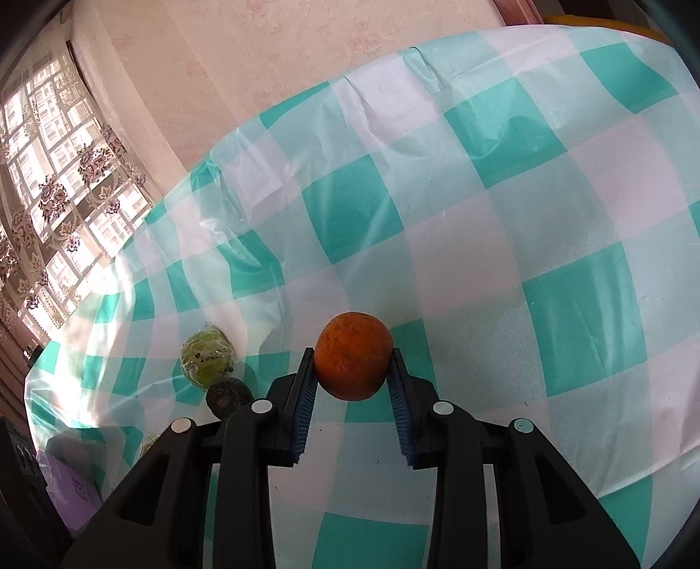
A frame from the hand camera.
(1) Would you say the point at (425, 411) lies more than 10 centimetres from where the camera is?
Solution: nope
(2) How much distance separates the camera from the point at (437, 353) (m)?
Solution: 0.135 metres
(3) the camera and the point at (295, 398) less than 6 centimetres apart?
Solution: nope
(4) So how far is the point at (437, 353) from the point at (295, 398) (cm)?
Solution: 8.4 centimetres
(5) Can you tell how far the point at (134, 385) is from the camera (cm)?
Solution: 23.9 centimetres
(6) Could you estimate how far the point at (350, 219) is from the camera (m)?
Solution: 0.178 metres
